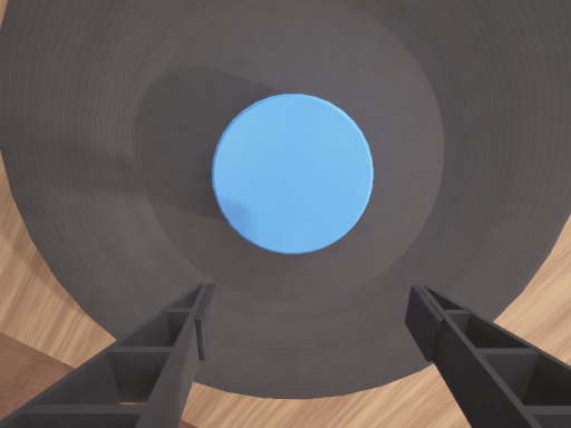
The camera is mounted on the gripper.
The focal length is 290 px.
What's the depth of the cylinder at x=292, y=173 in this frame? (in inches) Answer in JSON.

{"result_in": 4.4}

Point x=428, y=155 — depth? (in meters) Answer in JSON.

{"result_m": 0.133}

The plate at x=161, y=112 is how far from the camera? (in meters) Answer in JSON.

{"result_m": 0.129}

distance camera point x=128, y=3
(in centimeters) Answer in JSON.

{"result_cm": 11.1}

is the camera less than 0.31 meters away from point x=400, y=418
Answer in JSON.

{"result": true}

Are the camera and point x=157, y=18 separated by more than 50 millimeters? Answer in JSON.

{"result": true}

